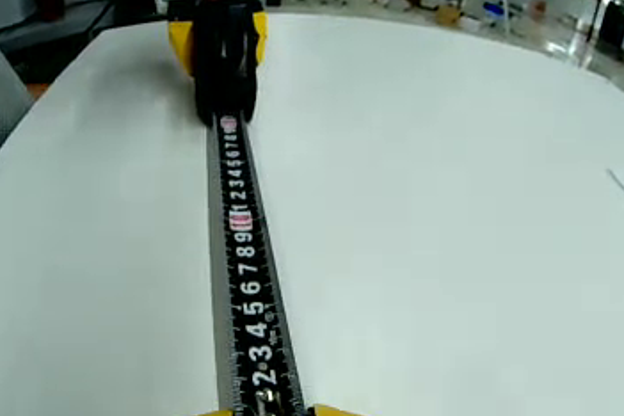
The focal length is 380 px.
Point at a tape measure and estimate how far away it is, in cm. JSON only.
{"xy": [271, 411], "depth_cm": 11.3}
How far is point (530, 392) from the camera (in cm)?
13.0
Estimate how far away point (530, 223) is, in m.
0.213
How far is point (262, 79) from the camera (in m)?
0.359
